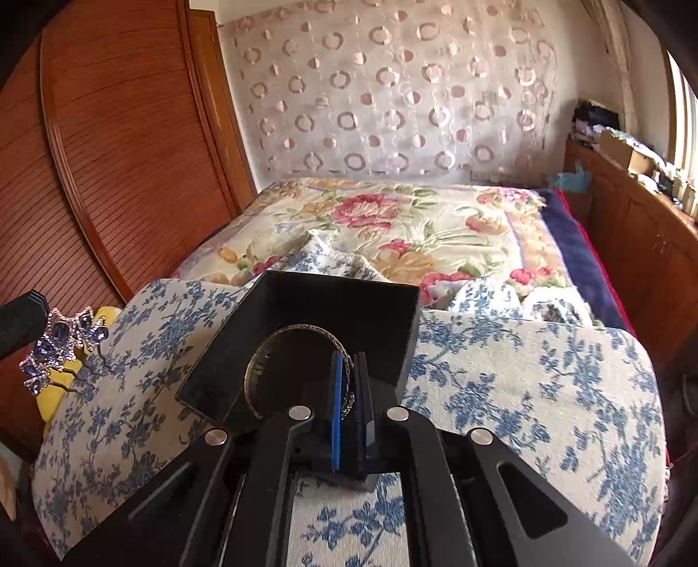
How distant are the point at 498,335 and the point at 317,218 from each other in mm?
948

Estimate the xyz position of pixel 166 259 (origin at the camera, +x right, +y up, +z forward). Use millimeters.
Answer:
(-707, 137, 870)

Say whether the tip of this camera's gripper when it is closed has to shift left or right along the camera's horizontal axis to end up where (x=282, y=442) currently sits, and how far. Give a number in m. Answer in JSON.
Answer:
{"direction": "left", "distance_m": 0.019}

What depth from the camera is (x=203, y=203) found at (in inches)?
40.28

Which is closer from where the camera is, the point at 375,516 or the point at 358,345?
the point at 375,516

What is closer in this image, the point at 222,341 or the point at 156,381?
the point at 222,341

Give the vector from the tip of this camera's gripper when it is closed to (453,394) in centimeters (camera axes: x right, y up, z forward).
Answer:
(7.4, -3.4, 4.3)

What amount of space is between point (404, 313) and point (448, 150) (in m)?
1.856

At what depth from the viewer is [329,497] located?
0.133m

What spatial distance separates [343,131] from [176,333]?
1870mm

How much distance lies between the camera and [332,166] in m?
1.892

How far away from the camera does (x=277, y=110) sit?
1.636 meters

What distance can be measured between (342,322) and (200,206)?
110.8 centimetres

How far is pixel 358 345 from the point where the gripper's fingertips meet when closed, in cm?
7.3

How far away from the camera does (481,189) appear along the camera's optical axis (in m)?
1.031

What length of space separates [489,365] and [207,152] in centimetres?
129.8

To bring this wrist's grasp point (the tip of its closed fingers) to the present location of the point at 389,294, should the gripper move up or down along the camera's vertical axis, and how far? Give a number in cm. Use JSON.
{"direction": "up", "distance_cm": 3.6}

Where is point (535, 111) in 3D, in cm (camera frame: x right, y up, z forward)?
(124.5, 121.2, 113.2)

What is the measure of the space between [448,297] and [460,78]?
63.10 inches

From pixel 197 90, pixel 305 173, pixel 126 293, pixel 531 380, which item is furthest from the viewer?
pixel 305 173

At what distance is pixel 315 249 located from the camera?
76.4 centimetres

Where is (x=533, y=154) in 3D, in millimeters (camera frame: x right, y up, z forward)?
(1280, 967, 1336)

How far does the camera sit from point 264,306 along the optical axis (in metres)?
0.214

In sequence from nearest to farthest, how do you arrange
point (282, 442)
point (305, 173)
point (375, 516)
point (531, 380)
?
1. point (282, 442)
2. point (375, 516)
3. point (531, 380)
4. point (305, 173)

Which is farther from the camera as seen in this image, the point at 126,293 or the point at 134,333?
the point at 126,293

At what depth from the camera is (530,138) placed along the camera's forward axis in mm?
1273

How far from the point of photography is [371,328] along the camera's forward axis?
0.199 meters
